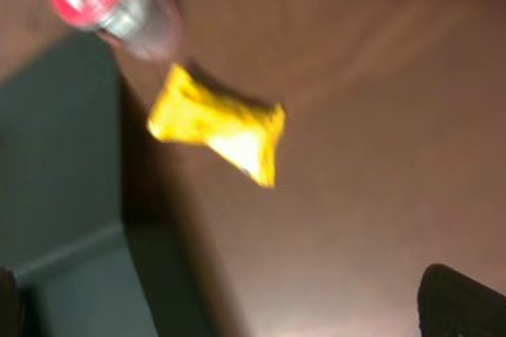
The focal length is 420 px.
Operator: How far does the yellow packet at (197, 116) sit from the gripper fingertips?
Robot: 10.4 in
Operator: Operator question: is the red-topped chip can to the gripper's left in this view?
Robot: yes
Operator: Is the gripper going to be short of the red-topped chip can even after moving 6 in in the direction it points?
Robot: yes
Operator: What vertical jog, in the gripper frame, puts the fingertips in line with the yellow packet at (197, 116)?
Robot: down: 2.1 in
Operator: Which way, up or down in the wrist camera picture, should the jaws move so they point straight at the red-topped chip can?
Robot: up
